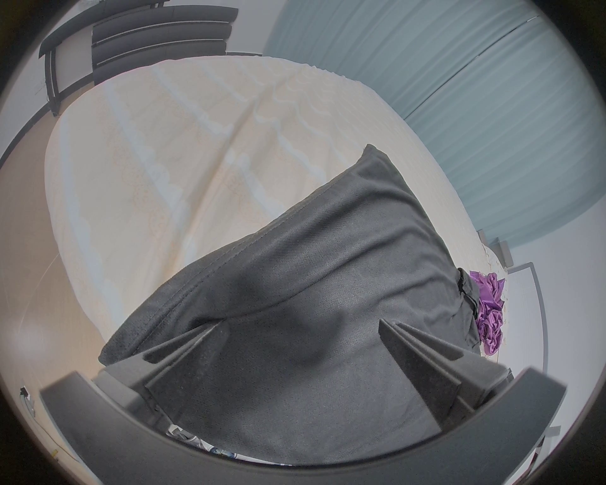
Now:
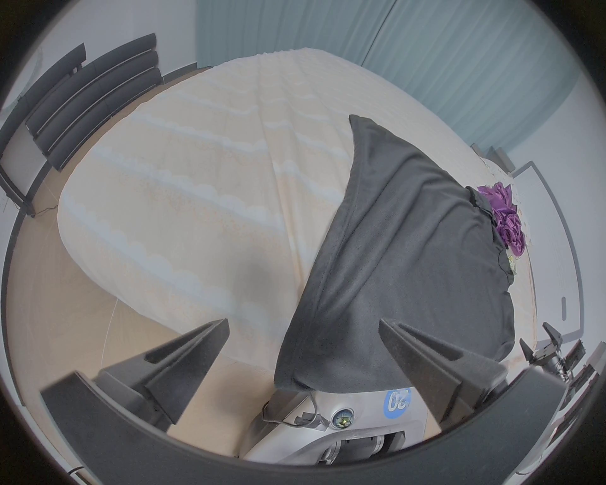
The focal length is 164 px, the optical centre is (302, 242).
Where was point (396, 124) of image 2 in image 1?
[408, 177]
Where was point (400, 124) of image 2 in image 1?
[412, 179]
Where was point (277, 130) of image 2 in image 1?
[260, 125]
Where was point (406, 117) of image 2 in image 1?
[423, 177]
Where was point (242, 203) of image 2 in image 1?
[165, 178]
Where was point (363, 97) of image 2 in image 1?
[386, 140]
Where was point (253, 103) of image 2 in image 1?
[259, 95]
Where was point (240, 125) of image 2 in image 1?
[228, 108]
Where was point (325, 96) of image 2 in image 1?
[343, 120]
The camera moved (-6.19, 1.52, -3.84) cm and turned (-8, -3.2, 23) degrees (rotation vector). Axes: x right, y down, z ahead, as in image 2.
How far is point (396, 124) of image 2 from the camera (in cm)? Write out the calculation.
Match in image 1: (408, 177)
Lens distortion: too large to triangulate
Estimated depth ≈ 33.3 cm
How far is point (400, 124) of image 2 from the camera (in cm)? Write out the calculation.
Match in image 1: (412, 179)
Lens distortion: too large to triangulate
Estimated depth ≈ 34.2 cm
